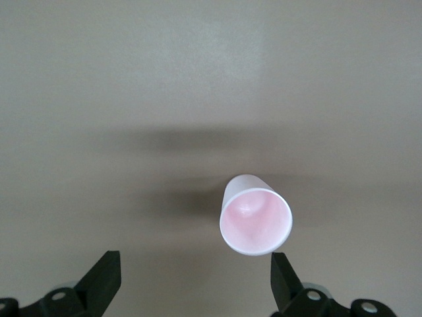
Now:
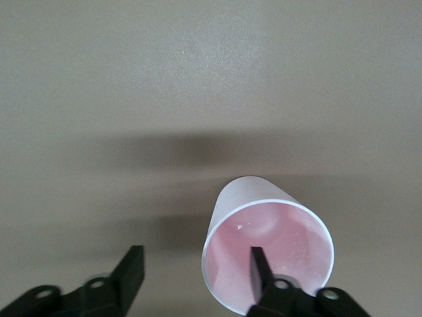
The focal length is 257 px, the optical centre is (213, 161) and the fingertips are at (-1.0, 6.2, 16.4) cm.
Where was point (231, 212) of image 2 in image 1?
[237, 195]
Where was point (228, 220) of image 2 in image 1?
[235, 200]
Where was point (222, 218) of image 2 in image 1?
[231, 198]
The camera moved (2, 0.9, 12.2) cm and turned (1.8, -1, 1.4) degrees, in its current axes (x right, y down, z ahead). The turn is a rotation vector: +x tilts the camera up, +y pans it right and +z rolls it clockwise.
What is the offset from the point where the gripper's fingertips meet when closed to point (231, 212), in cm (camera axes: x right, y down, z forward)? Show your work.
Match in image 1: (237, 195)
Lens distortion: small, but the shift is too small to rely on once the turn is undone
Depth: about 15.4 cm
Right of the camera = (x - centre x) * depth / focal length = (231 - 213) * 15.4 / 257 = 1.1 cm
Down from the camera = (y - centre y) * depth / focal length = (212 - 161) * 15.4 / 257 = 3.1 cm
From the fingertips = (right, down, depth) - fingertips = (1.1, 3.1, 15.4) - (-1.0, 6.2, 16.4) = (2.1, -3.1, -1.0) cm
If I closed now, would that point be between the fingertips? no
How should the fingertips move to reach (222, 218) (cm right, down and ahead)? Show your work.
Match in image 1: (231, 198)
Lens distortion: small, but the shift is too small to rely on once the turn is undone
Depth: about 15.5 cm
Right of the camera = (x - centre x) * depth / focal length = (222 - 213) * 15.5 / 257 = 0.5 cm
Down from the camera = (y - centre y) * depth / focal length = (218 - 161) * 15.5 / 257 = 3.4 cm
From the fingertips = (right, down, depth) - fingertips = (0.5, 3.4, 15.5) - (-1.0, 6.2, 16.4) = (1.5, -2.8, -0.9) cm
If I closed now, would that point be between the fingertips? no
